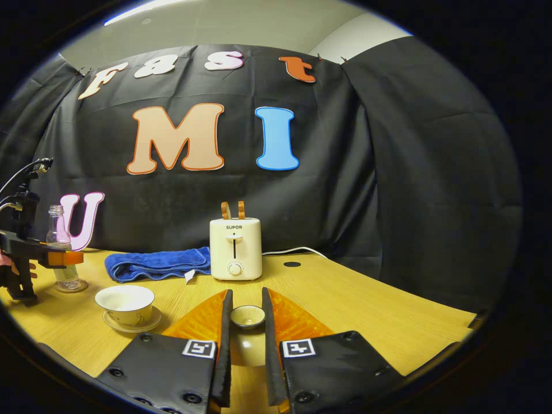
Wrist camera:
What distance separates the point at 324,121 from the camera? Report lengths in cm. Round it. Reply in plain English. The picture puts the point at 324,121 at a depth of 77 centimetres.
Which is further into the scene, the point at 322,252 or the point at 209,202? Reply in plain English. Between the point at 322,252 and the point at 209,202, the one lying at greater depth is the point at 322,252.
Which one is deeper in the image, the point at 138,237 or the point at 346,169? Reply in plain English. Out of the point at 346,169 and the point at 138,237, the one further from the camera is the point at 346,169.
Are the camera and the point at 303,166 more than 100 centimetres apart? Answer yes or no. no
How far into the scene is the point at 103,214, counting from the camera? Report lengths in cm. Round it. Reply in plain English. The depth at the point at 103,214 is 54 centimetres.
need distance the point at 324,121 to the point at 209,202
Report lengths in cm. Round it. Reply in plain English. The 3D distance between the point at 324,121 and the point at 209,202 comes to 66 centimetres.
